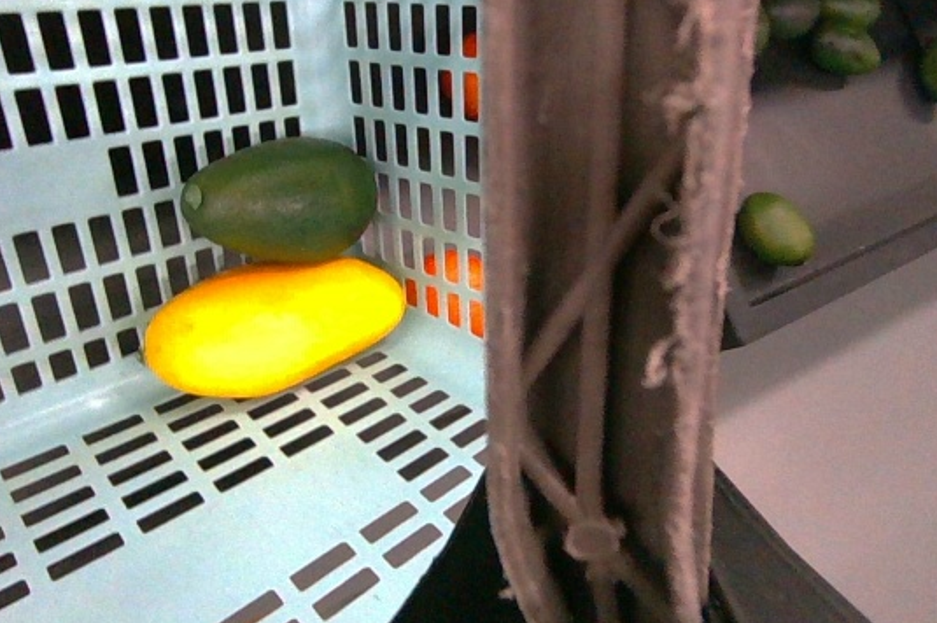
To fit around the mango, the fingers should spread 55mm.
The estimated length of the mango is 112mm.
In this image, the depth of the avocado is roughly 294mm.
